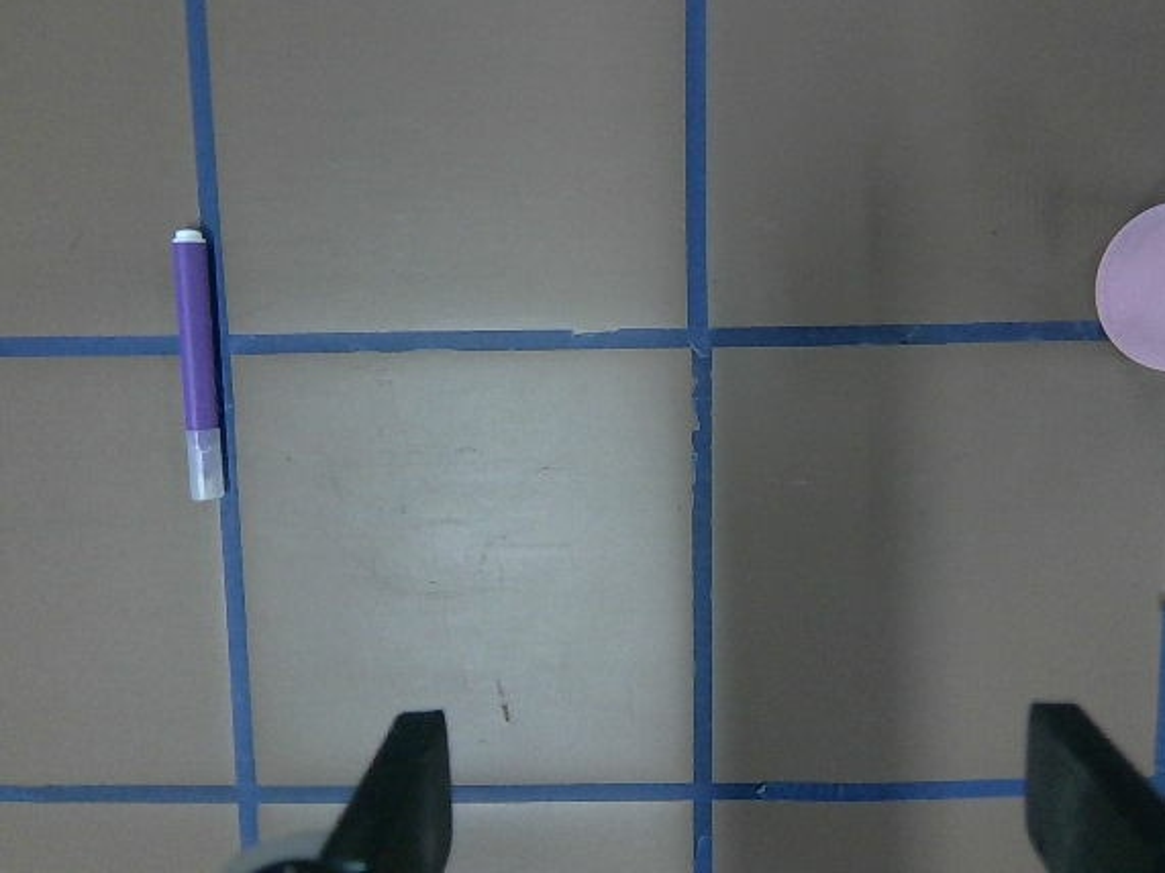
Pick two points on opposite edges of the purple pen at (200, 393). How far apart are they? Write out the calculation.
Actual size ≈ 13.6 cm
Edges: (188, 229), (208, 497)
Apparent size = sqrt((208 - 188)^2 + (497 - 229)^2) = 269 px
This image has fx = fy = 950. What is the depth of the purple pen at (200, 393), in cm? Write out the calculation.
Distance = focal length * actual size / apparent size = 950 * 13.6 / 269 = 48.0 cm
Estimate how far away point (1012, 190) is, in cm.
46.8
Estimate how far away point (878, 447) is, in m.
0.48
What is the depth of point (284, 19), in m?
0.46
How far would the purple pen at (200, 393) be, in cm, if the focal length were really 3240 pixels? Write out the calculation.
Distance = focal length * actual size / apparent size = 3240 * 13.6 / 269 = 163.8 cm
